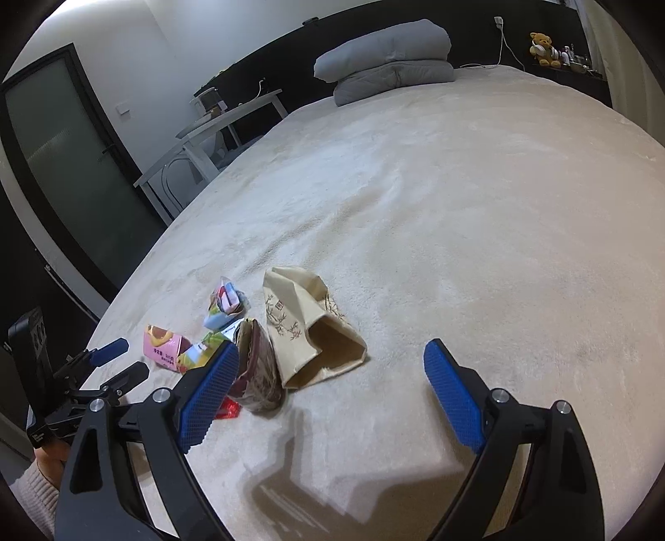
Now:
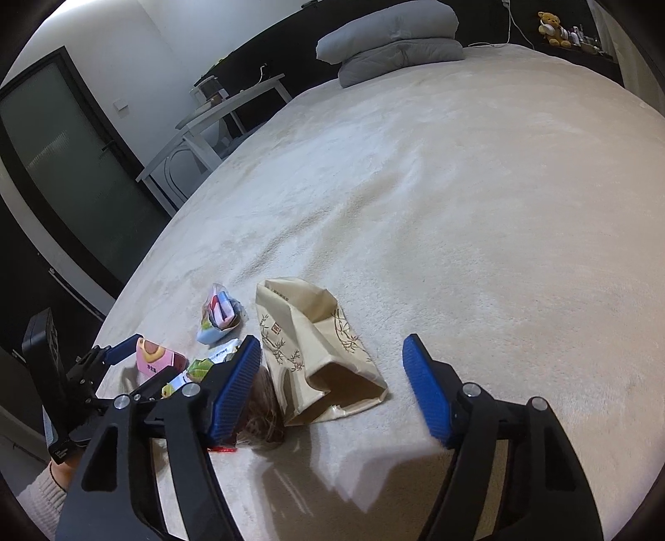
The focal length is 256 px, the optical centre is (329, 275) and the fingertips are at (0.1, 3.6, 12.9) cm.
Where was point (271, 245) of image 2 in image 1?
[271, 247]
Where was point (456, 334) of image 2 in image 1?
[421, 310]
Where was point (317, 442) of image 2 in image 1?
[309, 401]
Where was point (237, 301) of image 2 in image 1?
[242, 292]
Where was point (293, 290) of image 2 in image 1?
[294, 275]
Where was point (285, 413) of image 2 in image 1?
[284, 375]
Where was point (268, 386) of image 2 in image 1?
[270, 353]
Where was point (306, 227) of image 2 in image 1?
[302, 231]
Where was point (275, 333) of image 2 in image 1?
[278, 310]
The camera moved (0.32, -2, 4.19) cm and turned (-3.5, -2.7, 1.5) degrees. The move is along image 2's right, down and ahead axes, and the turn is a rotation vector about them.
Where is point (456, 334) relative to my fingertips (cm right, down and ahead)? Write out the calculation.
Match in image 1: (421, 310)
Lens distortion: too large to triangulate
Depth by eye ≈ 12.5 cm
Right of the camera ≈ 7.0 cm
Down from the camera ≈ 3.2 cm
From the fingertips = (right, down, depth) − fingertips = (7.0, 3.2, 12.5) − (0.1, 3.6, 12.9) = (6.9, -0.4, -0.4) cm
If I closed now, would that point be between the fingertips? no
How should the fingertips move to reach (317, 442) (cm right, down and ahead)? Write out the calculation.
Match in image 1: (309, 401)
Lens distortion: too large to triangulate
Depth by eye ≈ 12.2 cm
Right of the camera ≈ -0.7 cm
Down from the camera ≈ 9.4 cm
From the fingertips = (right, down, depth) − fingertips = (-0.7, 9.4, 12.2) − (0.1, 3.6, 12.9) = (-0.8, 5.8, -0.7) cm
If I closed now, would that point be between the fingertips? no
